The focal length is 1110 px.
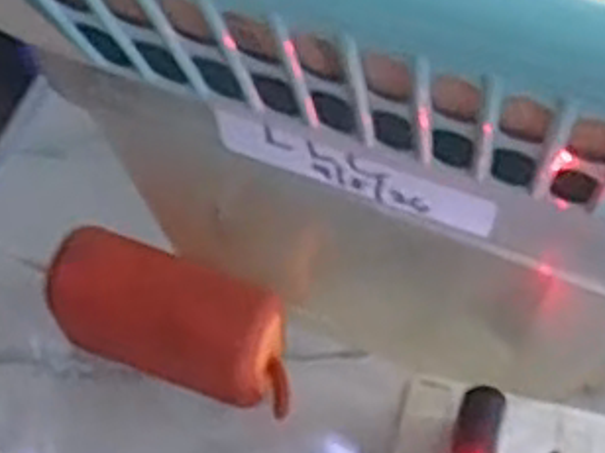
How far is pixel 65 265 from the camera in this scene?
56.4 cm

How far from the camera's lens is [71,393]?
2.034 ft

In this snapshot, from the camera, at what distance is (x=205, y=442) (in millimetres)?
604

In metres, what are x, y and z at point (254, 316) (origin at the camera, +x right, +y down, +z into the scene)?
(-0.023, 0.045, 0.546)

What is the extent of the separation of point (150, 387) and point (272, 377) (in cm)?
7.6

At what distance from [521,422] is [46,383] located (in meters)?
0.263

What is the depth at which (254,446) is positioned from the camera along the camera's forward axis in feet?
1.962

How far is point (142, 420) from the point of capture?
2.007 feet

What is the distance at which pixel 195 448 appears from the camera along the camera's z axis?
60.3 centimetres

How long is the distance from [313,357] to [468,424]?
5.12 inches

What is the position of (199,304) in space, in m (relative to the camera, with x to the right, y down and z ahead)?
(-0.050, 0.038, 0.538)

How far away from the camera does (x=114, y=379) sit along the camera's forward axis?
0.622m

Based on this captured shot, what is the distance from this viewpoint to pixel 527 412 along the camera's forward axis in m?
0.559

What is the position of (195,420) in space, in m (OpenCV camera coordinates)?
(-0.059, 0.107, 0.608)

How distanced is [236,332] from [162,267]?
0.048 metres

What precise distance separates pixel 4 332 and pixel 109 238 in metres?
0.116

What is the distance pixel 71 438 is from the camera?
60.9 cm

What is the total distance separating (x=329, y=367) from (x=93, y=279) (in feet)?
0.484
